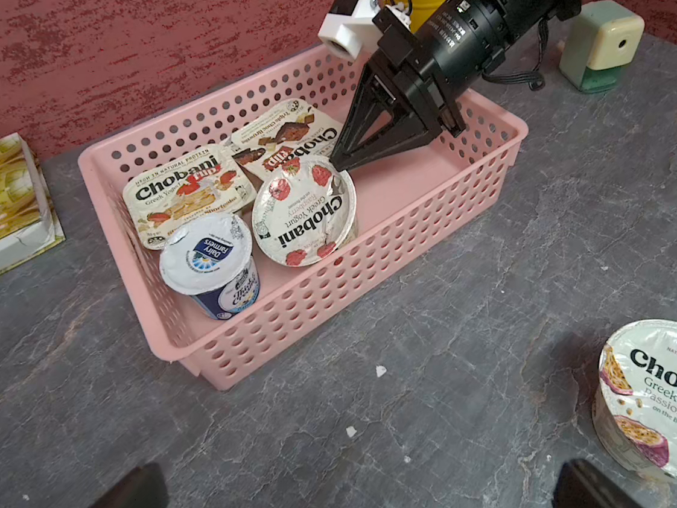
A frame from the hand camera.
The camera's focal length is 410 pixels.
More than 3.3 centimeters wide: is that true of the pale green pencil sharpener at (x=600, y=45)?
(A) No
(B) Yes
B
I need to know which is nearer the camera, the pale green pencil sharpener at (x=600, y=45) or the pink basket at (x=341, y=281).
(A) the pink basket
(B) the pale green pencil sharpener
A
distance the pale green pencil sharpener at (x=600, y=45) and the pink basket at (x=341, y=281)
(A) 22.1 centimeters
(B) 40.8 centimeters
B
